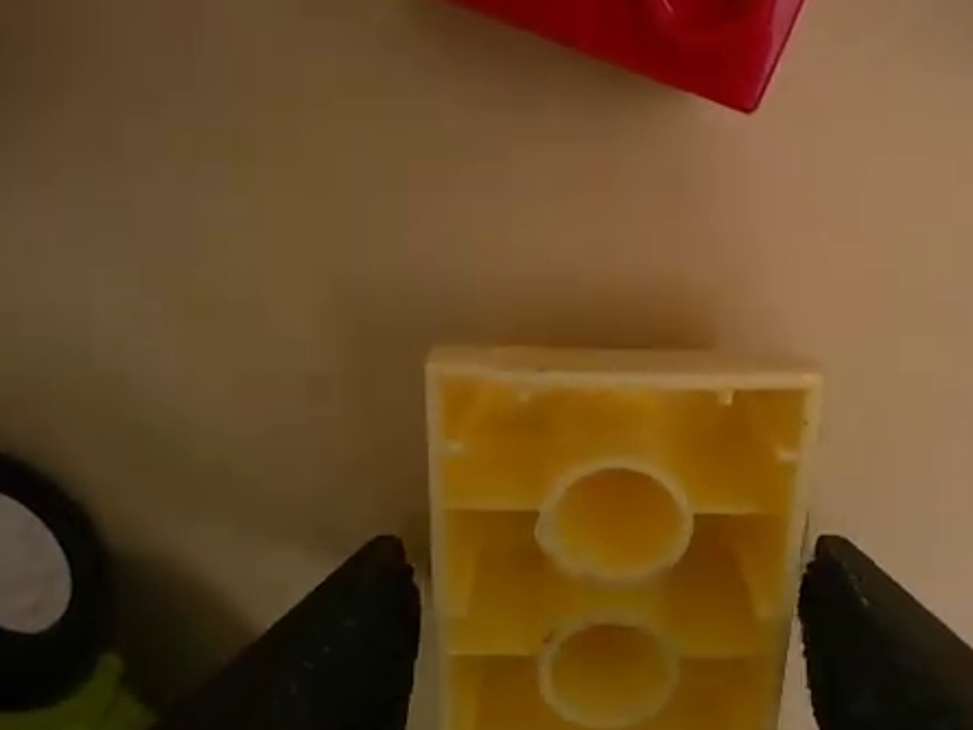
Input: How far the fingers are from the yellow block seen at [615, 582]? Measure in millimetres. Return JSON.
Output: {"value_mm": 13}
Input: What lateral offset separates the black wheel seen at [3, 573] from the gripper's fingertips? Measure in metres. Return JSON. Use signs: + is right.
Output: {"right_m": -0.058}
